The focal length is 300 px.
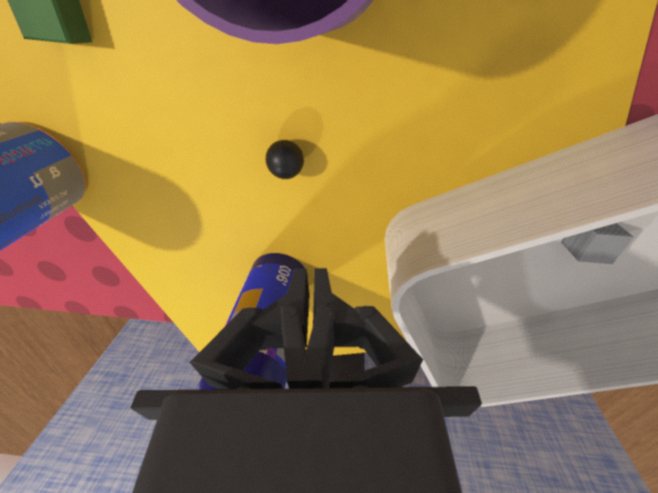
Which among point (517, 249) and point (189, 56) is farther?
point (189, 56)

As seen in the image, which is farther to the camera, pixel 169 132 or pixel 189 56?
pixel 169 132

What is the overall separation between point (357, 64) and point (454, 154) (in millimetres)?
85

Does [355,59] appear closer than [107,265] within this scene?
Yes

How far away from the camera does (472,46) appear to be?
16.8 cm

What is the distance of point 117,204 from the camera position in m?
0.253

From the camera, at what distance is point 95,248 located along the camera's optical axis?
289 mm

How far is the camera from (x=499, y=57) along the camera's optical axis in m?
0.170

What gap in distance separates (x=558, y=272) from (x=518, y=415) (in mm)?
474

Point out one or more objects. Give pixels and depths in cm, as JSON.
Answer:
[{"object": "ball", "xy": [284, 159], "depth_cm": 19.1}, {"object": "block", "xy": [599, 244], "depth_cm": 20.5}, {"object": "bin", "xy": [539, 291], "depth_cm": 26.4}]

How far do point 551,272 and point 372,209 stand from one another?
15.9 cm

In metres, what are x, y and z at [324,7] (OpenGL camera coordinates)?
(-0.002, 0.126, -0.161)

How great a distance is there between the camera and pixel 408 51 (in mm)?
172

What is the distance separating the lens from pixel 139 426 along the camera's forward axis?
533mm

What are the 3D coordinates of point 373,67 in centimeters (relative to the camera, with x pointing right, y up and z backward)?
(2.6, 10.5, -17.8)

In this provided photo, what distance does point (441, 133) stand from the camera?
7.75 inches

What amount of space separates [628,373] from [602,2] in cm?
23.8

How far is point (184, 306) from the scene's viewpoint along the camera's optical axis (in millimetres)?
324
